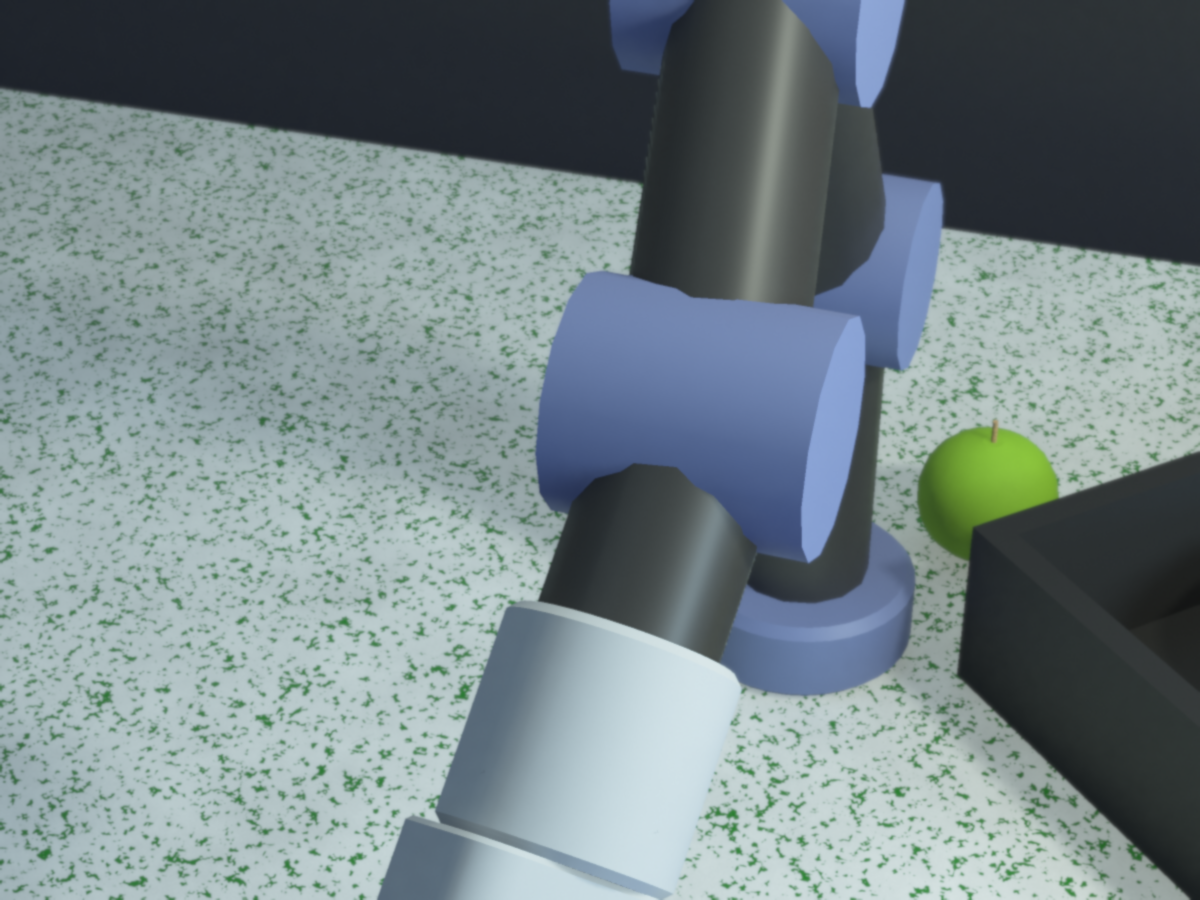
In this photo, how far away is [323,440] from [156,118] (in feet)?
1.135

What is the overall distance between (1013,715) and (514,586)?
22.3 centimetres

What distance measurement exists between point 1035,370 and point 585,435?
0.579m

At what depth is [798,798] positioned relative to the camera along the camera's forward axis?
1.034 metres

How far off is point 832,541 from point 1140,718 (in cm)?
14.8

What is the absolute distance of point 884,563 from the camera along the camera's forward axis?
1.102 metres

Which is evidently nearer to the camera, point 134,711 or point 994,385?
point 134,711

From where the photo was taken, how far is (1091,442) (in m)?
1.241

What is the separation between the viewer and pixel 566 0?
1554 mm

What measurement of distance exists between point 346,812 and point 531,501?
0.218 meters

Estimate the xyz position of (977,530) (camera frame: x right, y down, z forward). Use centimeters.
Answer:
(14.8, 3.2, 105.0)

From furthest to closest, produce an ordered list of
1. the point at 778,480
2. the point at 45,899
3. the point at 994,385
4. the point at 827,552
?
the point at 994,385 > the point at 827,552 > the point at 45,899 > the point at 778,480

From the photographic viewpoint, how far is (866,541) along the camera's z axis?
1082 millimetres

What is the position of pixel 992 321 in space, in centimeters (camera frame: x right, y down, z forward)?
(19.6, -6.4, 133.0)

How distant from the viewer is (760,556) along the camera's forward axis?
3.524 ft

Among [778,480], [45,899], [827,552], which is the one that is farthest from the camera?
[827,552]

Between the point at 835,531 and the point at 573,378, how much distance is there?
0.328 meters

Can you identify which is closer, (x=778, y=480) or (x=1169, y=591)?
(x=778, y=480)

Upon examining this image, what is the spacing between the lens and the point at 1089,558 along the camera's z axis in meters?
1.077

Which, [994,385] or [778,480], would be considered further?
[994,385]

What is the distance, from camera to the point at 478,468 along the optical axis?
3.997ft

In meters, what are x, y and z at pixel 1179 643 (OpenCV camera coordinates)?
(0.241, 0.080, 1.108)

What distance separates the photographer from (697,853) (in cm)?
100.7
